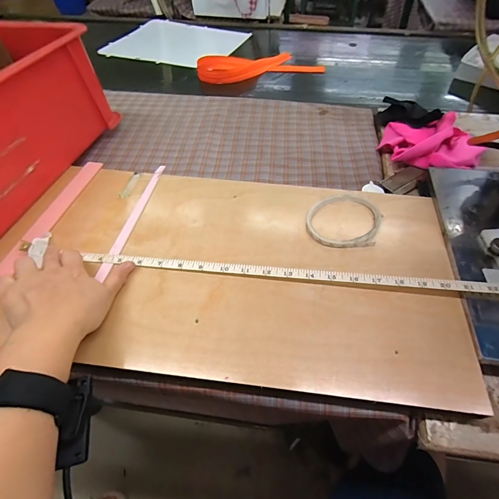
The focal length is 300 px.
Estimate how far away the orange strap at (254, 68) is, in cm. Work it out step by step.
Edge pixels: (197, 71), (323, 66)
True size ~ 34.3 cm
Apparent size = sqrt((323 - 197)**2 + (71 - 66)**2) = 126 px
Depth = focal length * true size / apparent size = 300 * 34.3 / 126 = 81.7 cm
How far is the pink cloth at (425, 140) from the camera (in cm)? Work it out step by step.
Edge pixels: (377, 150), (485, 148)
True size ~ 18.5 cm
Apparent size = sqrt((485 - 377)**2 + (150 - 148)**2) = 108 px
Depth = focal length * true size / apparent size = 300 * 18.5 / 108 = 51.4 cm
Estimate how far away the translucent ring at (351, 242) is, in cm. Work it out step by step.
Edge pixels: (305, 221), (381, 221)
True size ~ 10.3 cm
Apparent size = 381 - 305 = 76 px
Depth = focal length * true size / apparent size = 300 * 10.3 / 76 = 40.7 cm
